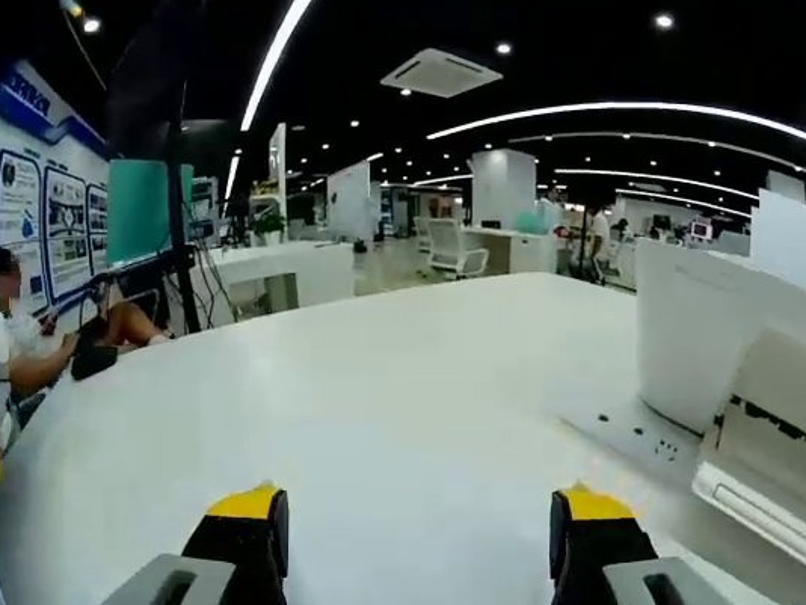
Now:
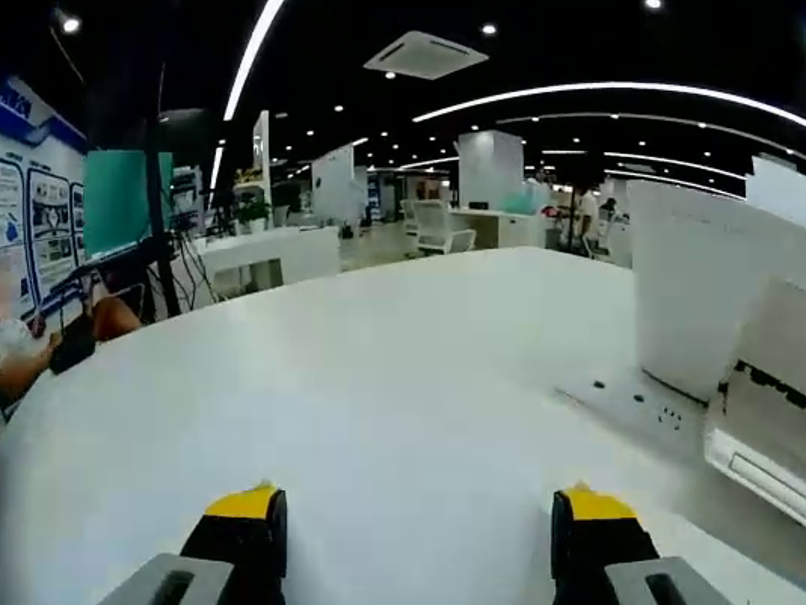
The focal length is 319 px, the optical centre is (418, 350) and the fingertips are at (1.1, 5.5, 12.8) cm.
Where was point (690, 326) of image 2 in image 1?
[687, 366]
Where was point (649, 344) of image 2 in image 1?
[650, 380]
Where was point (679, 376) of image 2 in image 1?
[678, 409]
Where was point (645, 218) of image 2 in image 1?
[652, 268]
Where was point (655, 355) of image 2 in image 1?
[656, 388]
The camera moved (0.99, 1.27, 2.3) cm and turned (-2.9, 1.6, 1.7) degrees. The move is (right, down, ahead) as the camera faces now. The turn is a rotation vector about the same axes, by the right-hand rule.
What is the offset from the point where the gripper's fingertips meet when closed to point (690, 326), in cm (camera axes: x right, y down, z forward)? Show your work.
Match in image 1: (687, 366)
Lens distortion: too large to triangulate
Depth by eye ≈ 17.2 cm
Right of the camera ≈ 20.2 cm
Down from the camera ≈ -1.8 cm
From the fingertips = (right, down, depth) - fingertips = (20.2, -1.8, 17.2) - (1.1, 5.5, 12.8) = (19.1, -7.3, 4.4) cm
Is that point where the fingertips would close? no
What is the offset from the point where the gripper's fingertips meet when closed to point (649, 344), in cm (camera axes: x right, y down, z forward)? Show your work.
Match in image 1: (650, 380)
Lens distortion: too large to triangulate
Depth by eye ≈ 21.2 cm
Right of the camera ≈ 19.0 cm
Down from the camera ≈ -0.5 cm
From the fingertips = (right, down, depth) - fingertips = (19.0, -0.5, 21.2) - (1.1, 5.5, 12.8) = (17.9, -6.0, 8.4) cm
Is that point where the fingertips would close? no
